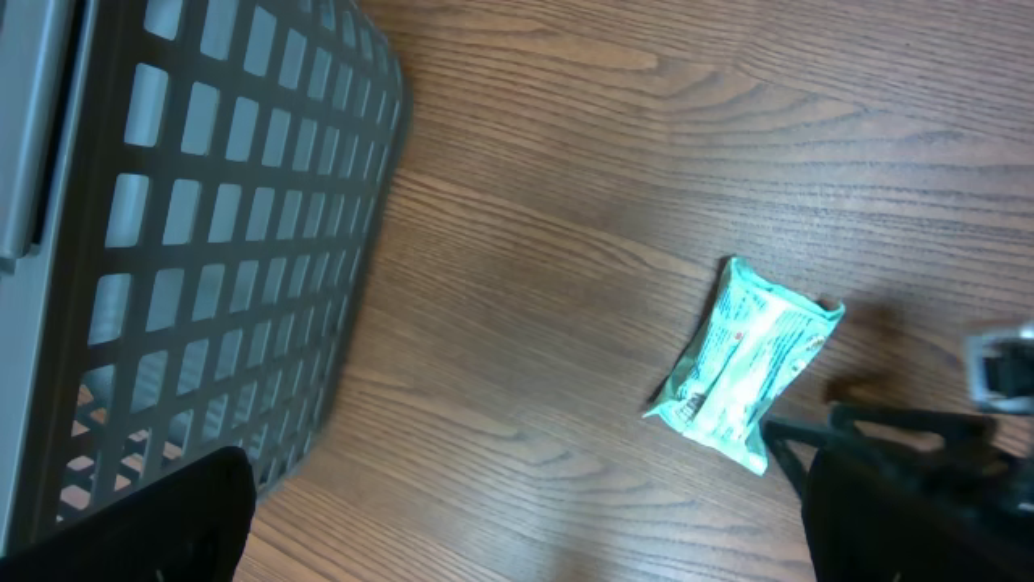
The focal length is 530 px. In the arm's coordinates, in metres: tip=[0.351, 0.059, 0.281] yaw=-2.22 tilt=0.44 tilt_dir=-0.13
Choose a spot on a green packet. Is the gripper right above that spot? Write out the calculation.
Green packet: pixel (766, 330)
Going straight down, the gripper lands at: (608, 309)
Error right in the image: about 0.103 m
Error up in the image: about -0.008 m
Image right, in the arm's axes = (cos(yaw), sin(yaw)) = (cos(-2.22), sin(-2.22)) = (-0.605, -0.797)
Image up, in the arm's axes = (-sin(yaw), cos(yaw)) = (0.797, -0.605)
Move = error right * image right + error up * image up = 0.103 * (-0.605, -0.797) + (-0.008) * (0.797, -0.605) = (-0.069, -0.077) m
New position = tip + move = (0.351, 0.059) + (-0.069, -0.077) = (0.282, -0.018) m
Distance to move = sqrt((-0.069)^2 + (-0.077)^2) = 0.103 m
Lined up (within 0.02 m)? 0.103 >= 0.02, so no
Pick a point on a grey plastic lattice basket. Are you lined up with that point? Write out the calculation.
Grey plastic lattice basket: pixel (217, 159)
Going straight down, the gripper lands at: (608, 309)
Error right in the image: about -0.144 m
Error up in the image: about 0.076 m
Image right, in the arm's axes = (cos(yaw), sin(yaw)) = (cos(-2.22), sin(-2.22)) = (-0.605, -0.797)
Image up, in the arm's axes = (-sin(yaw), cos(yaw)) = (0.797, -0.605)
Move = error right * image right + error up * image up = -0.144 * (-0.605, -0.797) + 0.076 * (0.797, -0.605) = (0.148, 0.069) m
New position = tip + move = (0.351, 0.059) + (0.148, 0.069) = (0.499, 0.128) m
Distance to move = sqrt(0.148^2 + 0.069^2) = 0.163 m
Lined up (within 0.02 m)? 0.163 >= 0.02, so no
